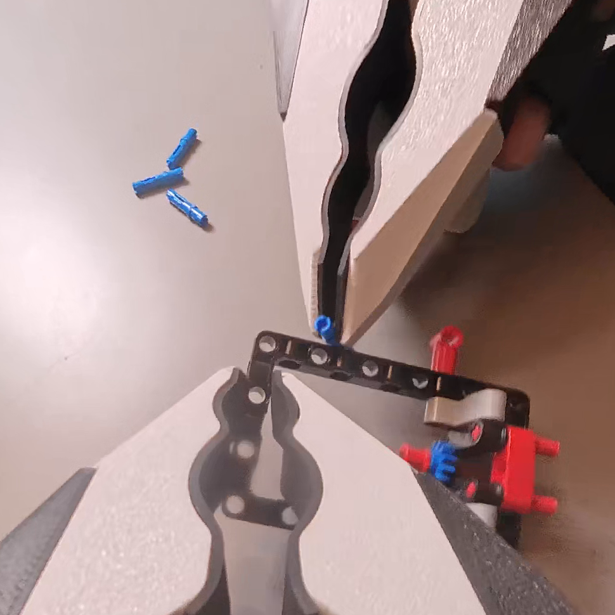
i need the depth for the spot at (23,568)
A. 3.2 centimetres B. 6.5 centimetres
B
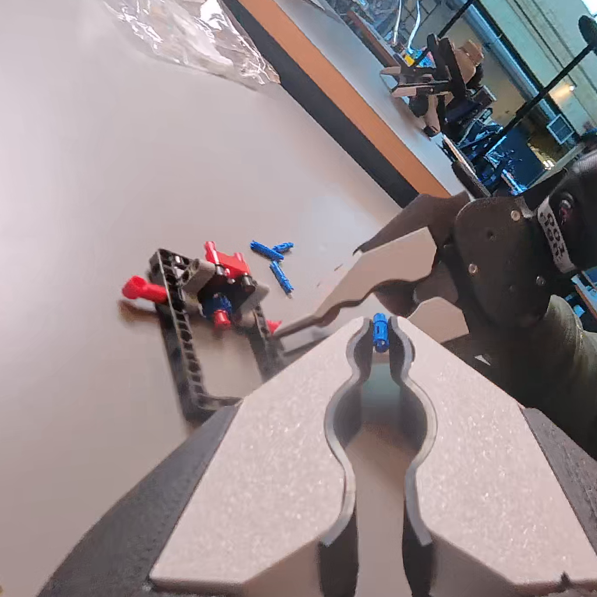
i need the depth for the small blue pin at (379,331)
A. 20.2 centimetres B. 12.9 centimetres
B
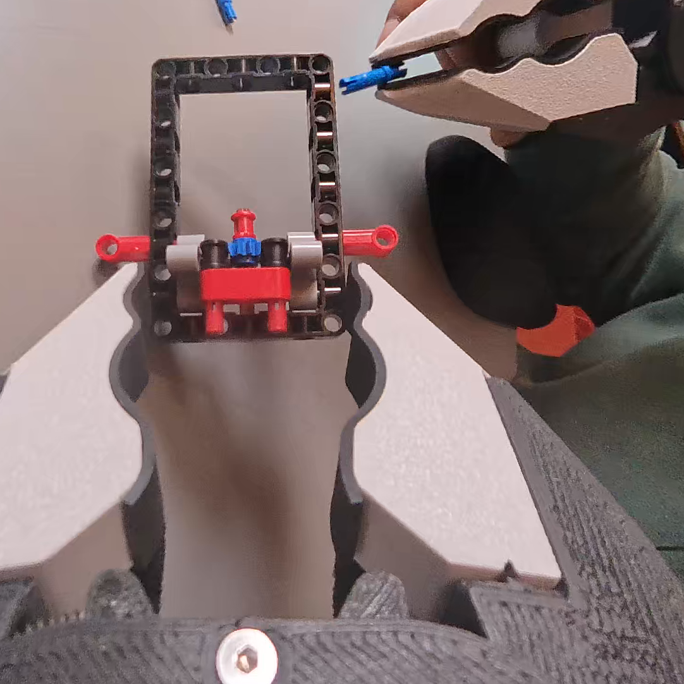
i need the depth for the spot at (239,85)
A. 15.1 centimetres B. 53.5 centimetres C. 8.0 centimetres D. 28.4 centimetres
A
